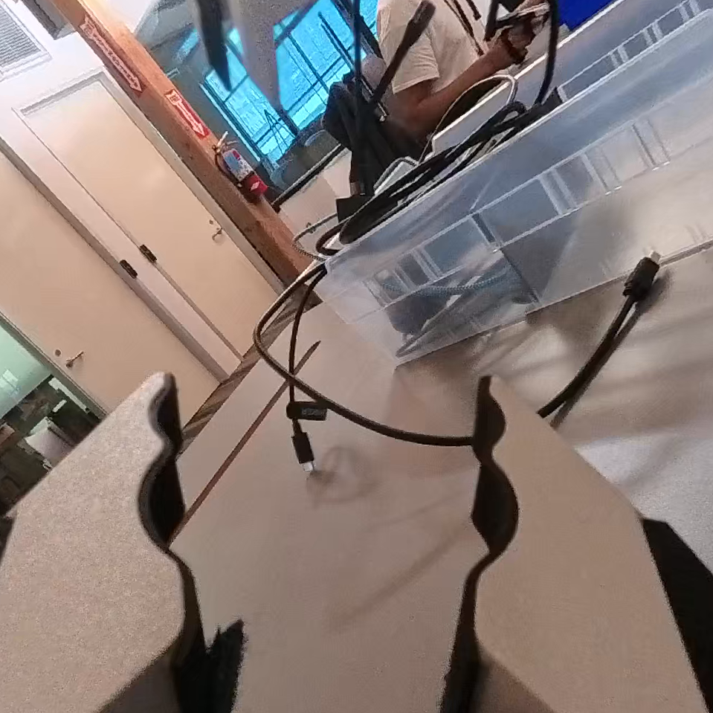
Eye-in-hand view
Relative to the camera, the spot at pixel column 256, row 67 sits at a depth of 36.5 centimeters.
Relative to the camera, the spot at pixel column 20, row 357 sits at a depth of 388.3 centimeters.
Relative to the camera, the spot at pixel column 375, row 353 sits at a depth of 54.4 centimeters.
Relative to the camera, the spot at pixel column 152, row 520 sits at a depth of 8.7 centimeters.
Relative to the camera, the spot at pixel column 339, row 247 sits at a depth of 45.3 centimeters.
Relative to the camera, the spot at pixel column 425, row 43 sits at a depth of 199.3 centimeters.
The camera depth at the spot at pixel column 601, row 47 is 47.6 centimeters.
